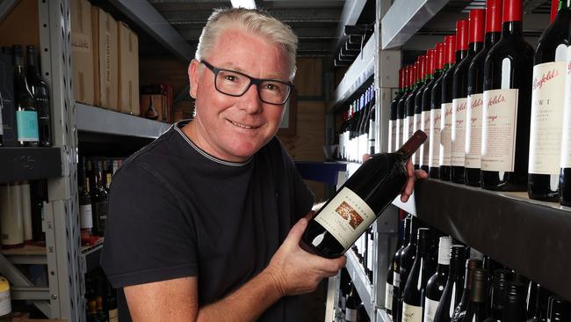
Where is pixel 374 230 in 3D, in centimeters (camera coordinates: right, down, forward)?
(32, 25, 144)

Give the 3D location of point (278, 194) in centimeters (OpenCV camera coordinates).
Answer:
(-2, 11, 126)

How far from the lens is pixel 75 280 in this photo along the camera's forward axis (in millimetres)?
1479

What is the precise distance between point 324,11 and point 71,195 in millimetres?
1769

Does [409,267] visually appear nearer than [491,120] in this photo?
No

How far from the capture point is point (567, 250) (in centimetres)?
38

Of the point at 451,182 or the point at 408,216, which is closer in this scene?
the point at 451,182

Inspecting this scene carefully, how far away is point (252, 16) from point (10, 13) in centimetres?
109

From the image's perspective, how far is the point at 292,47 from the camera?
104 cm

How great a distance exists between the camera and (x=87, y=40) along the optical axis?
1.73m

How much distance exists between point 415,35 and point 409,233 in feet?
2.29

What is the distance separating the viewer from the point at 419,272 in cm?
134

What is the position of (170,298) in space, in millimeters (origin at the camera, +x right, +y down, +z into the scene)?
(-241, 290, 839)

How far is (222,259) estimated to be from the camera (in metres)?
1.02

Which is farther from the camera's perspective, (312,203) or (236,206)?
(312,203)

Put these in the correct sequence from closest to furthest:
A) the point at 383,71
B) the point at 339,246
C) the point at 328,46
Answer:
the point at 339,246
the point at 383,71
the point at 328,46

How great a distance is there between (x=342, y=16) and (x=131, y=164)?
5.97 ft

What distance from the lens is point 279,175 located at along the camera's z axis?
4.31 feet

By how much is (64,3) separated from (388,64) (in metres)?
1.16

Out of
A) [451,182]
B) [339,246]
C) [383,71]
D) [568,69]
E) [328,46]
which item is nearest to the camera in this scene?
[568,69]

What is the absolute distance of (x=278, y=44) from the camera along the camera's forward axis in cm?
99

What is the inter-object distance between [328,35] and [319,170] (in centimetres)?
129

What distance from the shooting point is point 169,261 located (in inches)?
33.3
